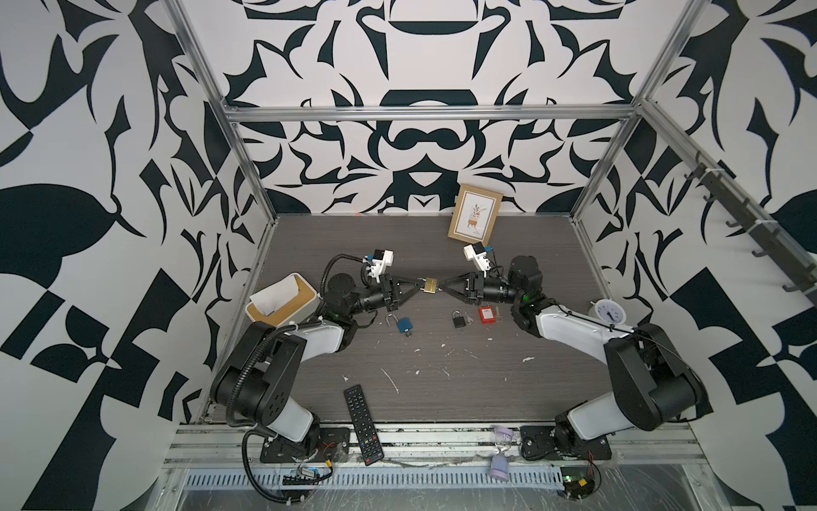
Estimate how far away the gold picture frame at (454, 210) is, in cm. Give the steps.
Opposite edges: (447, 236), (461, 183)
Physical span ≈ 19.4 cm
Span in pixels = √((461 - 447)² + (236 - 183)²) = 55 px
Focal length ≈ 320 px
Depth = focal length × physical span / span in pixels = 320 × 19.4 / 55 = 112.9 cm
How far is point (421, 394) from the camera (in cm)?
83.3
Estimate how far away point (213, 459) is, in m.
0.740
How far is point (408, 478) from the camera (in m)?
0.717
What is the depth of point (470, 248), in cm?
78.9
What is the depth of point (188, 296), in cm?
83.3
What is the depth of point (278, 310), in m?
0.919
